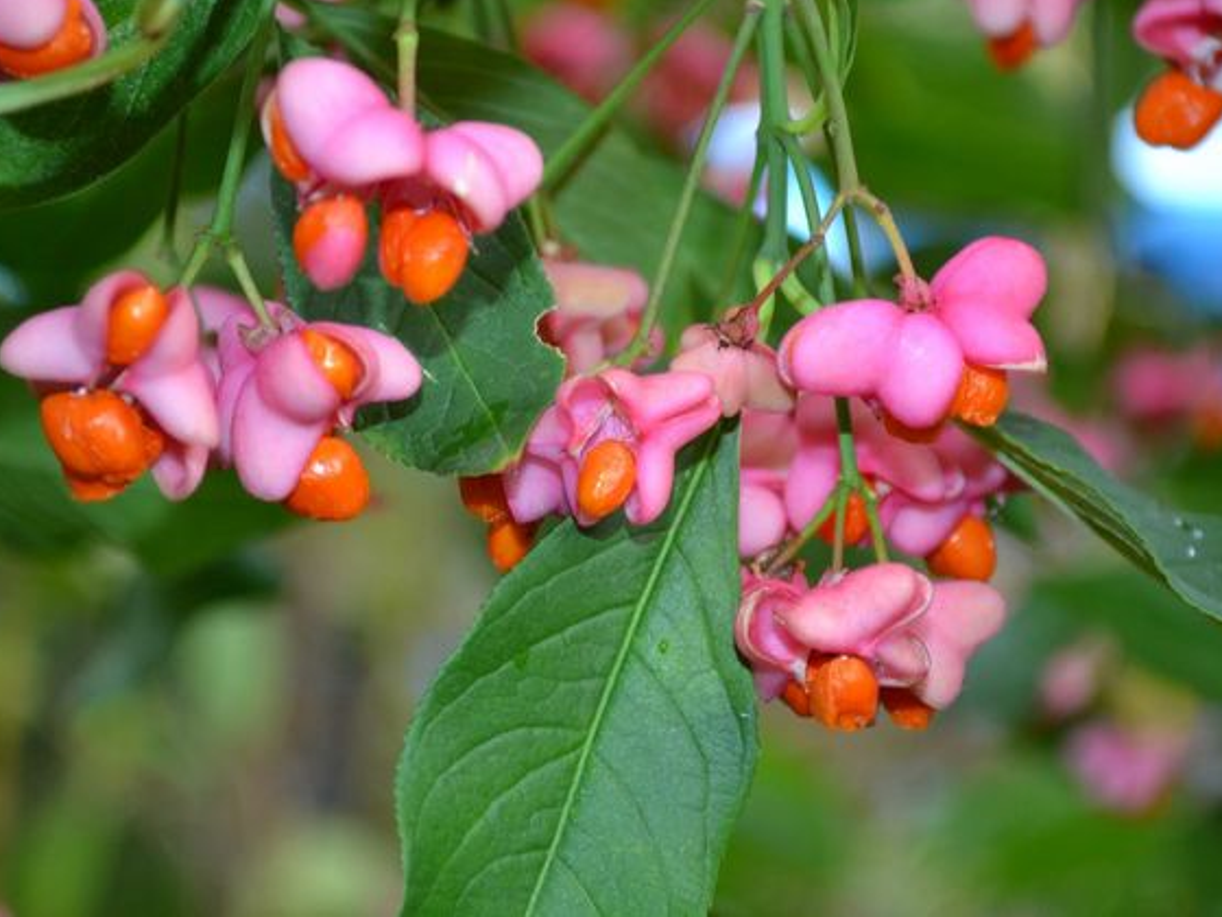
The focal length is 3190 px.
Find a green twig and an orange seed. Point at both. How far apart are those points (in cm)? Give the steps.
Green twig: at (690, 188), depth ≈ 20.4 cm
Orange seed: at (99, 439), depth ≈ 19.5 cm
Difference in the image plane ≈ 3.9 cm
Depth difference = 20.4 - 19.5 = 0.9 cm
Distance = √(difference in the image plane² + depth difference²) = √(3.9² + 0.9²) = 4.0 cm
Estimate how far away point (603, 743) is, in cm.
20.7
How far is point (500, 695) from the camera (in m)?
0.207
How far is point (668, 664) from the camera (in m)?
0.209
